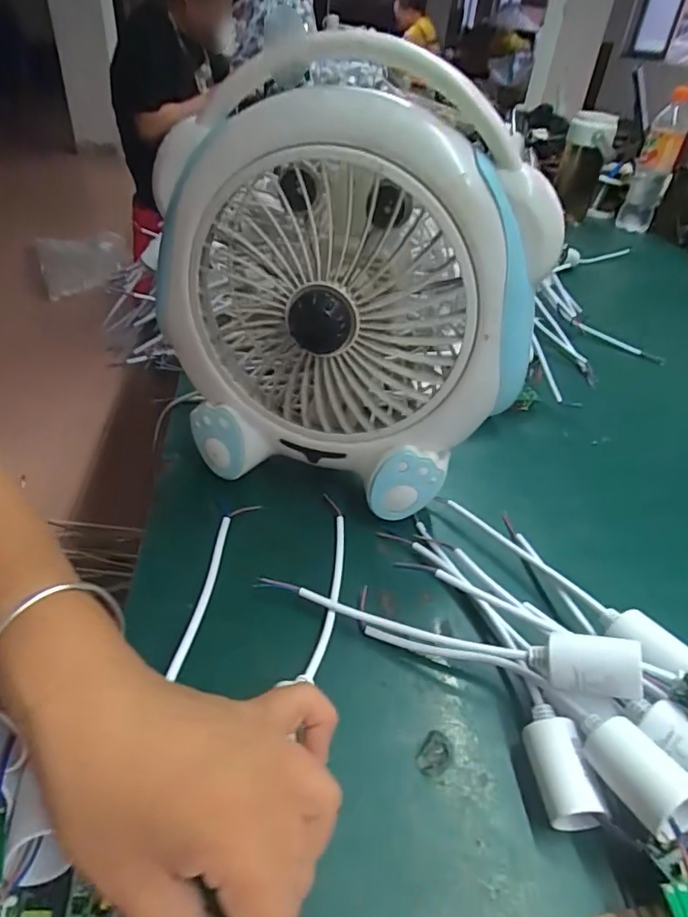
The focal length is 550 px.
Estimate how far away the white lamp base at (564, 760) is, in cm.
26.9
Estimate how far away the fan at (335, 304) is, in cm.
37.1
